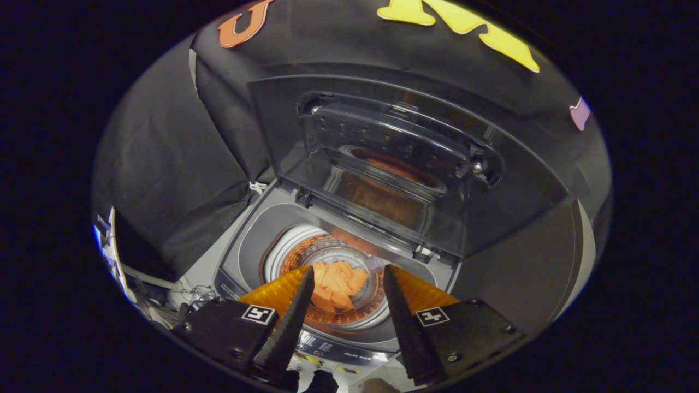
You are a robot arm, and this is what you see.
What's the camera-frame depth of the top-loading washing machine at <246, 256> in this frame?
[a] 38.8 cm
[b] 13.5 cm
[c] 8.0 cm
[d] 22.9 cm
[d] 22.9 cm
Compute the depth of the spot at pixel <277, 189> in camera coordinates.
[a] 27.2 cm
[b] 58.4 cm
[a] 27.2 cm
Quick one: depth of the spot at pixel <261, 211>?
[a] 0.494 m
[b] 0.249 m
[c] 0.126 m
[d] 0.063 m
[b] 0.249 m
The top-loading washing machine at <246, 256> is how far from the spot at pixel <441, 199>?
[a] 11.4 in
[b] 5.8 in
[a] 11.4 in
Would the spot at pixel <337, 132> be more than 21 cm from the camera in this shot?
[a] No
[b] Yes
[a] No
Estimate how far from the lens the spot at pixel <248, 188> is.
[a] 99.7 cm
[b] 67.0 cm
[a] 99.7 cm
